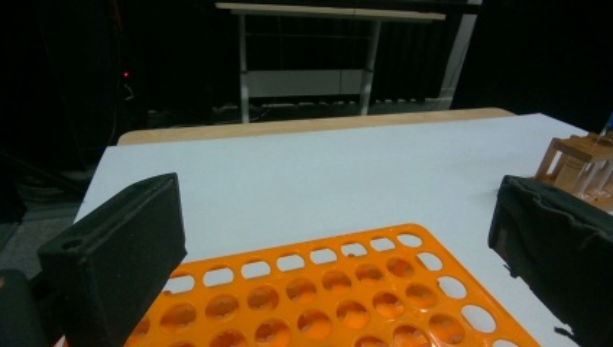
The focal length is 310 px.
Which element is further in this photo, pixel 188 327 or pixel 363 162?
pixel 363 162

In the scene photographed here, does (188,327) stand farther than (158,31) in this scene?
No

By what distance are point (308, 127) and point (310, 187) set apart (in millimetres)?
221

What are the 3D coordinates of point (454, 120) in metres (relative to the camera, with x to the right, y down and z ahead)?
(0.279, -0.101, 0.588)

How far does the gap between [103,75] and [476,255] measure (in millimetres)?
1408

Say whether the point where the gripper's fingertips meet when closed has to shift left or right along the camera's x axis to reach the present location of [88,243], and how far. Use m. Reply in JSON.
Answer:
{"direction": "left", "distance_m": 0.049}

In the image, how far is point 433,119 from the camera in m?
0.648

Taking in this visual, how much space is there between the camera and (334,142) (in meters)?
0.474

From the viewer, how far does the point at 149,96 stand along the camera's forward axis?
6.511 feet

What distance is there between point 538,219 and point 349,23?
2.115m

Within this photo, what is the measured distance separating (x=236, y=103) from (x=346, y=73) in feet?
2.616

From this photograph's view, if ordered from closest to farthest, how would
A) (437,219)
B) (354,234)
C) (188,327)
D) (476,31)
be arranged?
(188,327) → (354,234) → (437,219) → (476,31)

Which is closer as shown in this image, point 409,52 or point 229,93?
point 229,93

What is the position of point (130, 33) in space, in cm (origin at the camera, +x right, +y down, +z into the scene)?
(-100.4, -80.2, 177.9)

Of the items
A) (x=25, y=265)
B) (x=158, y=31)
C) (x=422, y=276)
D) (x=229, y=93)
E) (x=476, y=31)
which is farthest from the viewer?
(x=229, y=93)

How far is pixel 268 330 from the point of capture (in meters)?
0.166

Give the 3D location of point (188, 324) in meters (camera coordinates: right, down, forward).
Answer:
(-0.062, 0.079, 0.164)

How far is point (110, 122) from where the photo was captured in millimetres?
1301

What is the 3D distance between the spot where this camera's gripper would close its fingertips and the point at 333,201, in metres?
0.235

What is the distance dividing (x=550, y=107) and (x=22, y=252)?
76.15 inches

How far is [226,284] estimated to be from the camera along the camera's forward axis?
0.598 ft

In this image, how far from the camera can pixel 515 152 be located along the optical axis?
0.483 metres

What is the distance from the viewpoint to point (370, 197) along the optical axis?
1.175ft

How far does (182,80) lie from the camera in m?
1.734

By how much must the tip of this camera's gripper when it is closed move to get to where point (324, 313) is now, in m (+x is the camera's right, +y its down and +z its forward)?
(0.000, 0.069, 0.059)

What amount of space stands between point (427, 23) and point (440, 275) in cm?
258.6

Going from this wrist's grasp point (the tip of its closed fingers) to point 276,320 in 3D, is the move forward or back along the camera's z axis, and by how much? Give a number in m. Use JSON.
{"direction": "forward", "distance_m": 0.053}
